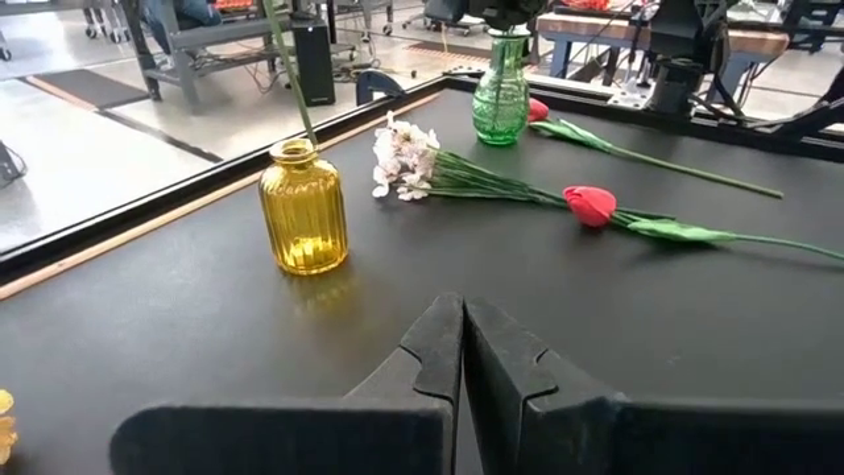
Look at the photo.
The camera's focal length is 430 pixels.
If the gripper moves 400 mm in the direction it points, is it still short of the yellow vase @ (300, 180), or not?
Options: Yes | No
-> No
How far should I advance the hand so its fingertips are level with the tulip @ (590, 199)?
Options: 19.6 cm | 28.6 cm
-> 28.6 cm
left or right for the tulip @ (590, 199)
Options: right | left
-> right
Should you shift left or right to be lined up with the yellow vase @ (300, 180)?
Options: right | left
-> left
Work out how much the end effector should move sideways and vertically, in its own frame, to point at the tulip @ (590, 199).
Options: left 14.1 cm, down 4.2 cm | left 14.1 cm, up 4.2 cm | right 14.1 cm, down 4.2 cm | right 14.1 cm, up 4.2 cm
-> right 14.1 cm, down 4.2 cm
